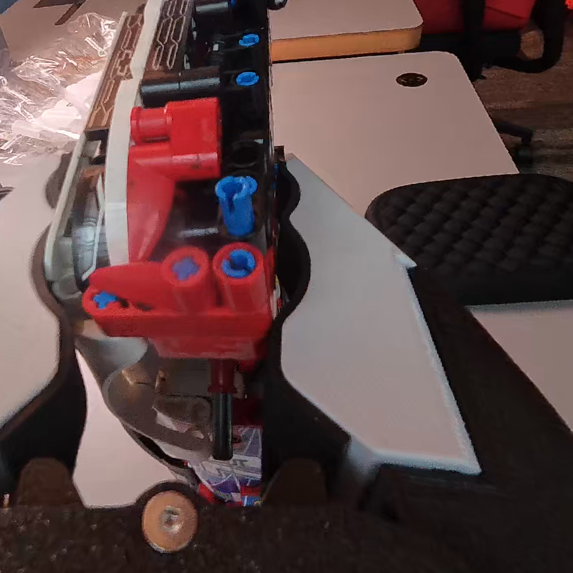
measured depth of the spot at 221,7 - 11 cm
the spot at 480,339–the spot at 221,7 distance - 9 cm
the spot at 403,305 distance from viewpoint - 9 cm
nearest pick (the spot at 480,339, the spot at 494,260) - The spot at 480,339
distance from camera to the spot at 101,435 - 33 cm
